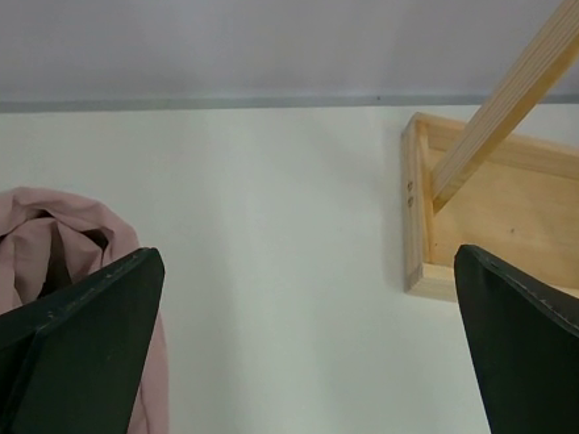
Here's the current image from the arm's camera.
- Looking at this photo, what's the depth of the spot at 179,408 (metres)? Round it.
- 0.48 m
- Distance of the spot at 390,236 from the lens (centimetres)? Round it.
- 62 cm
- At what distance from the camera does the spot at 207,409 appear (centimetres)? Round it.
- 48 cm
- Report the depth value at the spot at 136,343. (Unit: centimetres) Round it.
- 13 cm
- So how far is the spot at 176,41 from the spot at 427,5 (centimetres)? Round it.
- 31 cm
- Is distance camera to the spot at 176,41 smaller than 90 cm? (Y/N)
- Y
